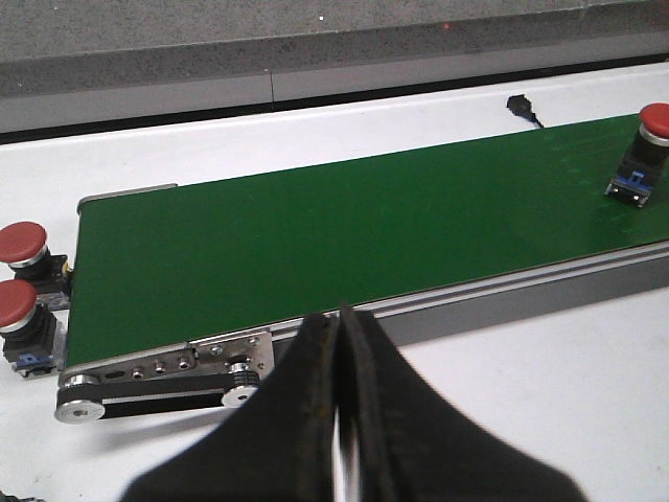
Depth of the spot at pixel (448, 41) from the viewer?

I'd say 0.607 metres.

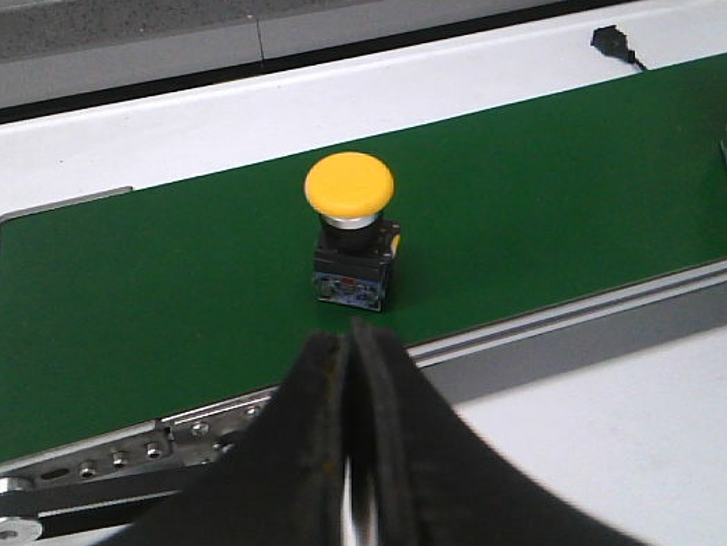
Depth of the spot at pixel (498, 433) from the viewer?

I'd say 0.381 metres.

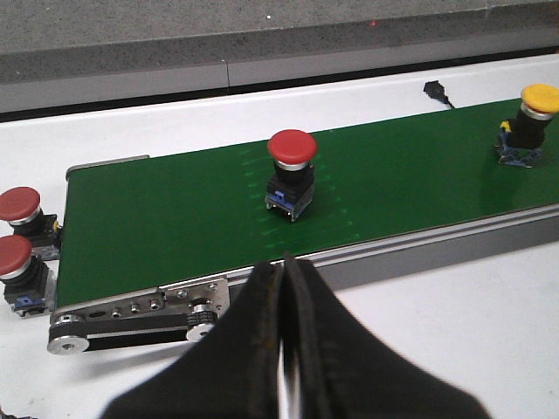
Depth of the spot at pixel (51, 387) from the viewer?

I'd say 0.351 metres.

